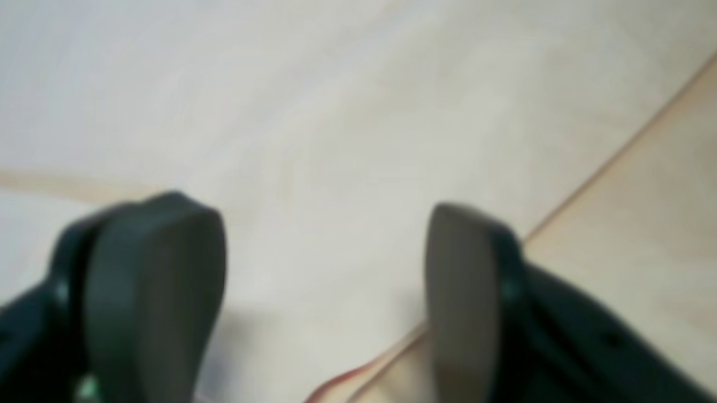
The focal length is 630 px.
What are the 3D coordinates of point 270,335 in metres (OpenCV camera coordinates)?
(-0.024, 0.036, 0.164)

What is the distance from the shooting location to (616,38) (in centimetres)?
18.0

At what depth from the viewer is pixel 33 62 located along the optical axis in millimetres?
205

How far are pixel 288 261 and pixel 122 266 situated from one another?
3.62 inches

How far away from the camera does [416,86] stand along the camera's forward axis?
183mm

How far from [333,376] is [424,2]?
108 millimetres

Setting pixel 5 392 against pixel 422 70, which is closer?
pixel 5 392

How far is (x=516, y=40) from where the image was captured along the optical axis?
0.603 ft

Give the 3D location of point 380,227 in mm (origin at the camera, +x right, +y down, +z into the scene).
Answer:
(5, 8, 171)

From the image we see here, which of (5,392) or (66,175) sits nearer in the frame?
(5,392)

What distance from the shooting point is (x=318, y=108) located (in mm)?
183

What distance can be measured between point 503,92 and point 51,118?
0.139 m

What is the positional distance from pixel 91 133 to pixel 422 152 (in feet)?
0.338

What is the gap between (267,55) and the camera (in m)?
0.194

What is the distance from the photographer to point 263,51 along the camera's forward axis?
0.638 feet

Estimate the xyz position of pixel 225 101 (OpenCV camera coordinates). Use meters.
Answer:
(-0.040, -0.029, 0.192)

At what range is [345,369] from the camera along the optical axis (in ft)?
0.522

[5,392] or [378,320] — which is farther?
[378,320]

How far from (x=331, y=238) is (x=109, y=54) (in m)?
0.097

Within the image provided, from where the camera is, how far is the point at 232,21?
0.654 ft
